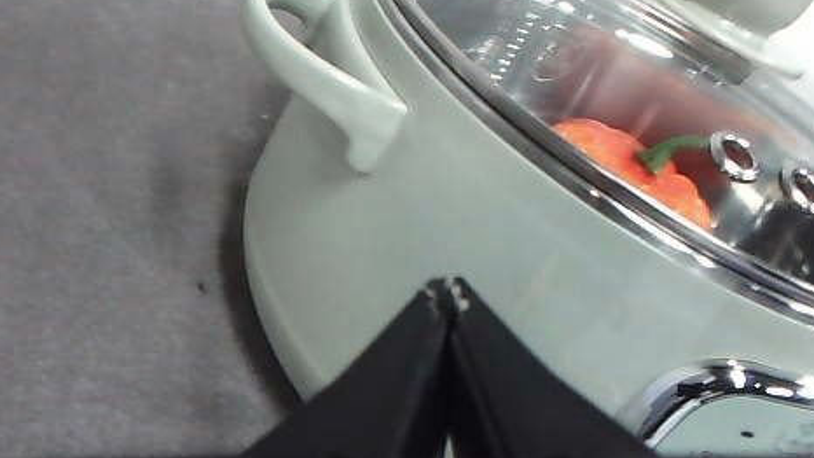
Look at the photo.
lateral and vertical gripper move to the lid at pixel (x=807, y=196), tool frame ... 14 centimeters right, 6 centimeters down
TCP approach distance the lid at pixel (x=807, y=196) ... 17 centimeters
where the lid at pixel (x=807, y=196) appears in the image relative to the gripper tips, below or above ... above
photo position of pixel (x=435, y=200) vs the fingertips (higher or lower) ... higher
